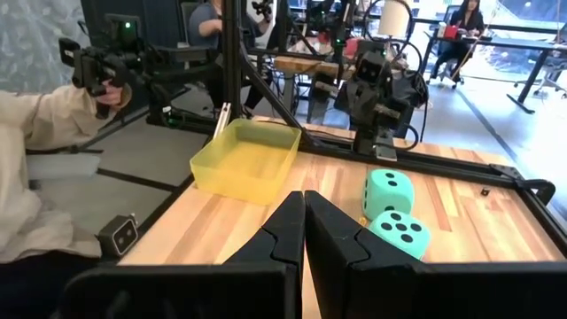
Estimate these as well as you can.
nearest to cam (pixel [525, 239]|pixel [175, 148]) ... pixel [525, 239]
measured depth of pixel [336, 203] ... 60.5 cm
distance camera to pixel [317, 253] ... 8.5 cm
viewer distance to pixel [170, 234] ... 50.2 cm
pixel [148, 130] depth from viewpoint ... 284.1 cm
